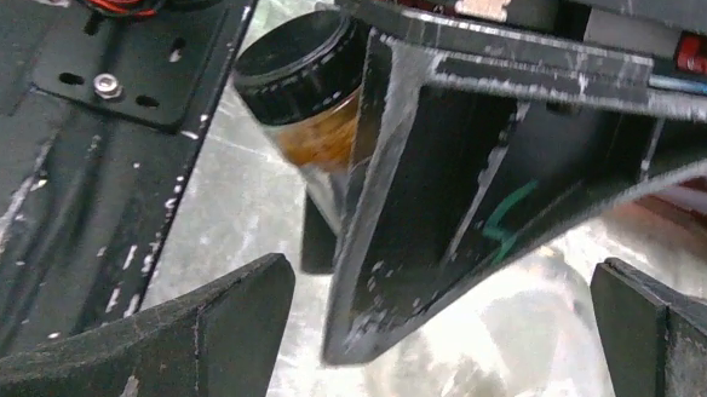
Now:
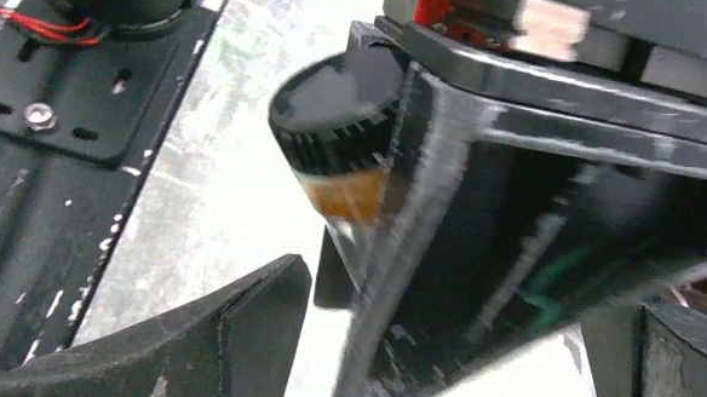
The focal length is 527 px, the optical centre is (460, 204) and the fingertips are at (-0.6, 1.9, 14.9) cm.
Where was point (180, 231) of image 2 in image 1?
[236, 191]
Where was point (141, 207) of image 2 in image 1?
[199, 169]
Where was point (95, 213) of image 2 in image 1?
[159, 175]
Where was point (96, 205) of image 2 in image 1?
[160, 167]
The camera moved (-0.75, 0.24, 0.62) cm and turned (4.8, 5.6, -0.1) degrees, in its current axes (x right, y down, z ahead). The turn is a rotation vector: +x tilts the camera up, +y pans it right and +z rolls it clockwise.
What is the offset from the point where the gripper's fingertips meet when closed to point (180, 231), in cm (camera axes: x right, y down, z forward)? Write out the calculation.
Match in image 1: (236, 191)
Lens distortion: small
Corrected for the turn = (236, 191) rotated by (-4.8, -5.6, 0.1) degrees = (172, 235)
Shift in x = 172 - 180 = -8 px, too small to triangulate
Depth ~ 26.4 cm
Right of the camera = (x - centre x) * depth / focal length = (180 - 460) * 26.4 / 527 = -14.0 cm
Down from the camera = (y - centre y) * depth / focal length = (231 - 204) * 26.4 / 527 = 1.4 cm
From the fingertips = (right, down, depth) - fingertips = (-14.0, 1.4, 26.4) - (-0.6, 1.9, 14.9) = (-13.4, -0.5, 11.5) cm
If I closed now, would that point be between the fingertips? no
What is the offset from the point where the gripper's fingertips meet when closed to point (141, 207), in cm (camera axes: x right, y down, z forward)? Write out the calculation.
Match in image 1: (199, 169)
Lens distortion: small
Corrected for the turn = (199, 169) rotated by (-4.8, -5.6, 0.1) degrees = (132, 212)
Shift in x = 132 - 141 = -9 px, too small to triangulate
Depth ~ 26.0 cm
Right of the camera ~ -16.0 cm
Down from the camera ~ 0.2 cm
From the fingertips = (right, down, depth) - fingertips = (-16.0, 0.2, 26.0) - (-0.6, 1.9, 14.9) = (-15.4, -1.7, 11.1) cm
If I closed now, would that point be between the fingertips? no
